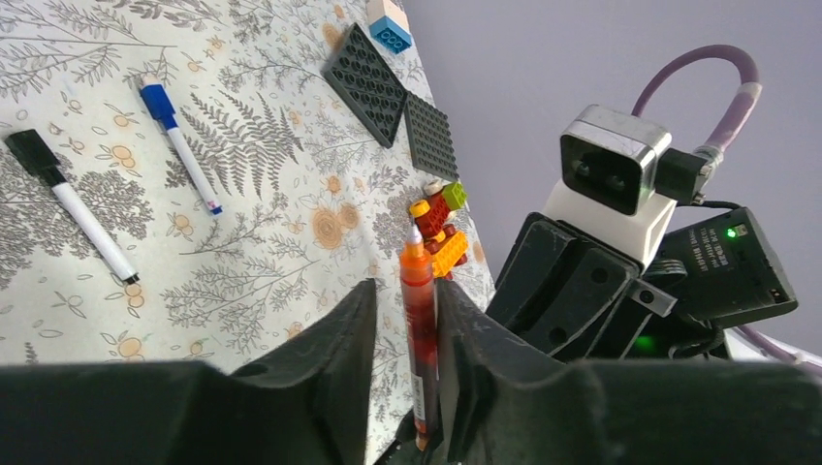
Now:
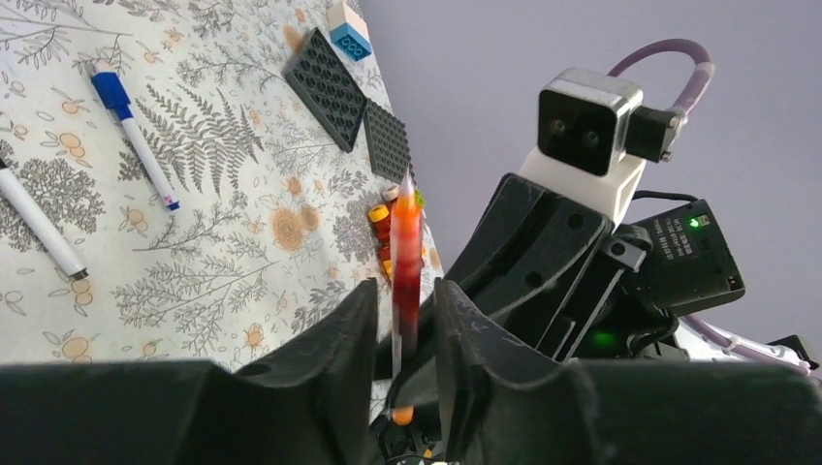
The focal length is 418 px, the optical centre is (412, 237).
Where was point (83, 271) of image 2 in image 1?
[135, 276]
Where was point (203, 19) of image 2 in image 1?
[243, 25]
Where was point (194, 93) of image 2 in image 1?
[235, 98]
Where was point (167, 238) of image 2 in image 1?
[211, 241]
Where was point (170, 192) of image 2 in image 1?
[213, 197]
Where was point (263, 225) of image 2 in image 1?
[303, 225]
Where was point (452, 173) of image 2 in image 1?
[496, 165]
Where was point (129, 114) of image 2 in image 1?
[174, 124]
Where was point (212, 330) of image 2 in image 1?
[255, 329]
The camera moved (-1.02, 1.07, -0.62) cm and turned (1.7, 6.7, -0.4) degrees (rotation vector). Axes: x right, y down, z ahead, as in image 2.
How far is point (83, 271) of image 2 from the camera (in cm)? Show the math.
In image 1: (135, 276)
Lens distortion: small
Corrected for the turn = (135, 276) rotated by (-1.7, -6.7, 0.4) degrees = (57, 290)
Shift in x = 57 - 83 = -26 px
Pixels from centre = 57 - 412 = -355 px
Depth = (focal length * move right - pixels from centre * move ahead) / shift = (418 * (-1.02) - (-355) * (-0.62)) / (-26) = (-426.36 - 220.1) / (-26) = -646.46 / (-26) = 24.9 cm
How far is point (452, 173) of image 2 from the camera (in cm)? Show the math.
In image 1: (496, 165)
Lens distortion: small
Corrected for the turn = (496, 165) rotated by (-1.7, -6.7, 0.4) degrees = (446, 179)
Shift in x = 446 - 452 = -6 px, too small to triangulate
Estimated depth: about 78.6 cm
